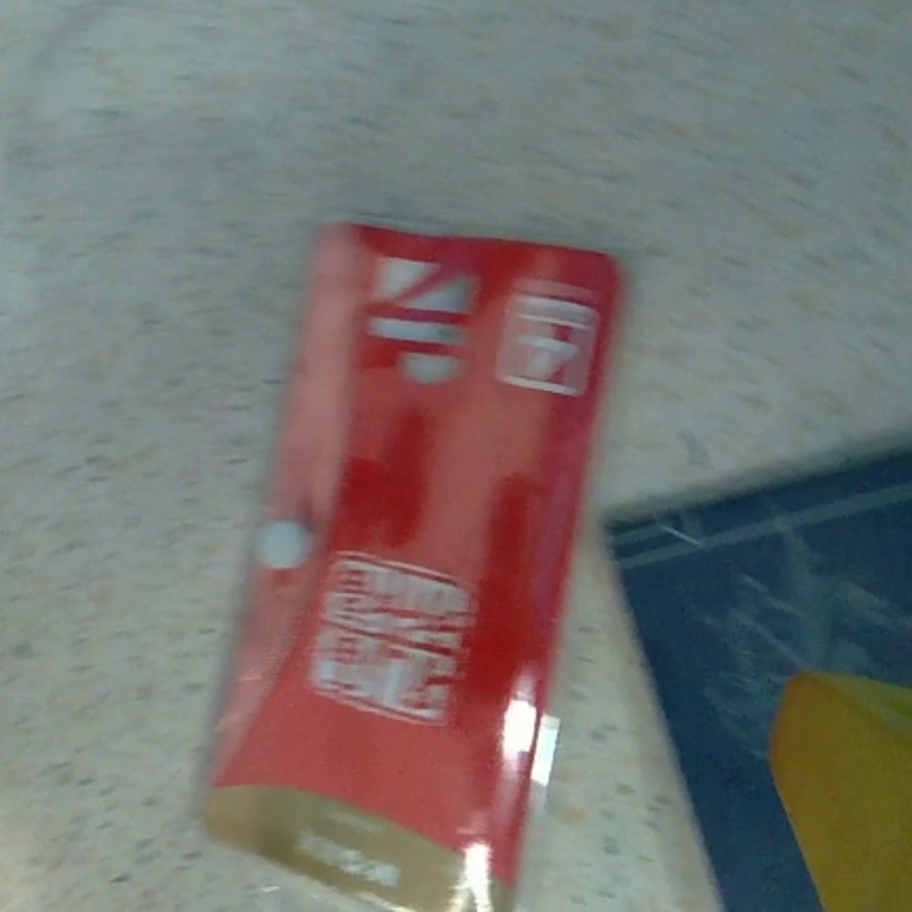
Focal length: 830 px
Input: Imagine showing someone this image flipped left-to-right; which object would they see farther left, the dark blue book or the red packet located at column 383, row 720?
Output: the dark blue book
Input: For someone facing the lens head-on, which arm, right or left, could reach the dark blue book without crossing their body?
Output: left
